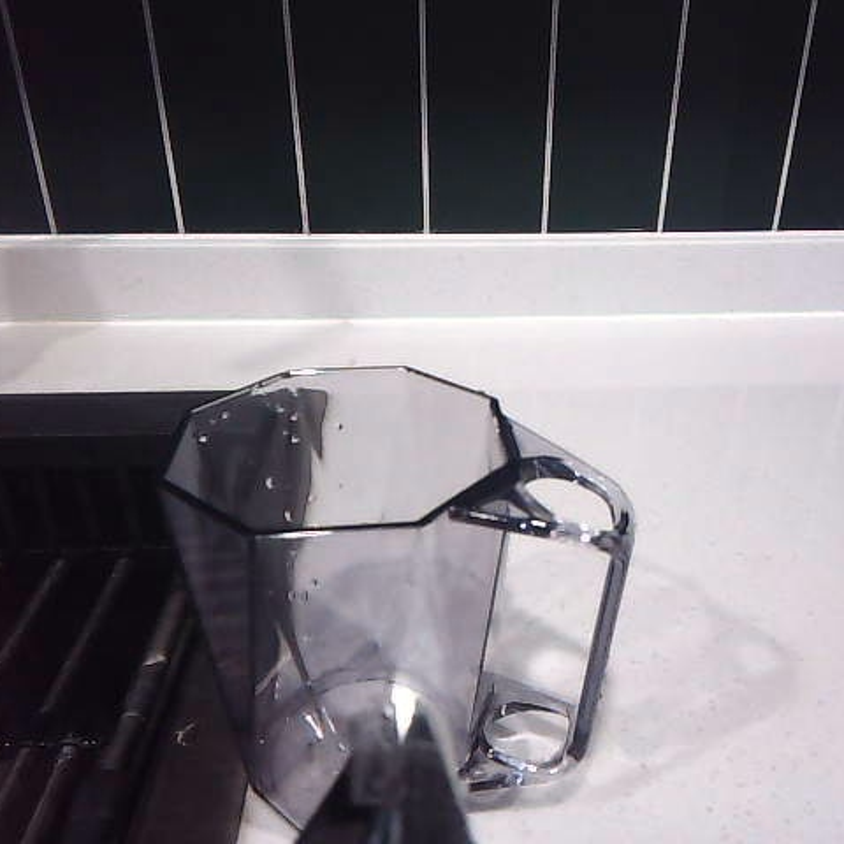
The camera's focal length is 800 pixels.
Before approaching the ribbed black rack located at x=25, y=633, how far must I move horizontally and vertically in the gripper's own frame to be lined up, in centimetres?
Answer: left 19.7; down 18.9
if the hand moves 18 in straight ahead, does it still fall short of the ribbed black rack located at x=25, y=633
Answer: nope
